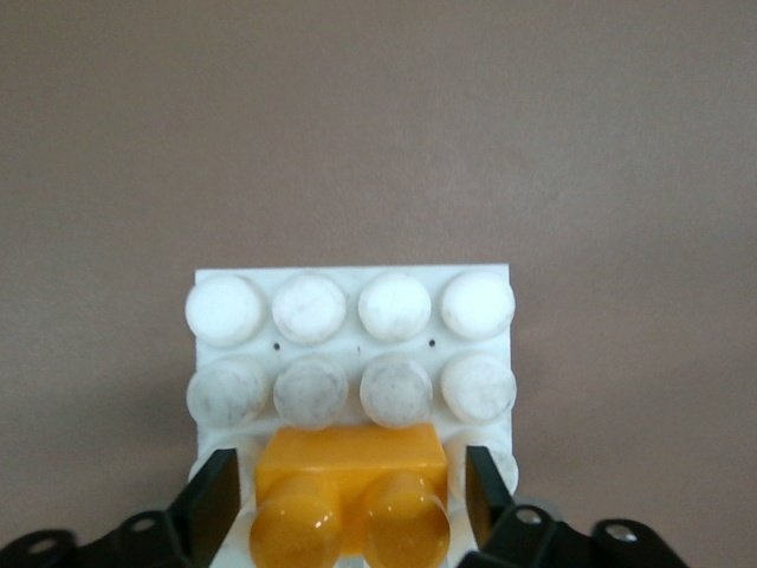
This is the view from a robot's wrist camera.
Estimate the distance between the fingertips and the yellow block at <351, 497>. 2.2 centimetres.
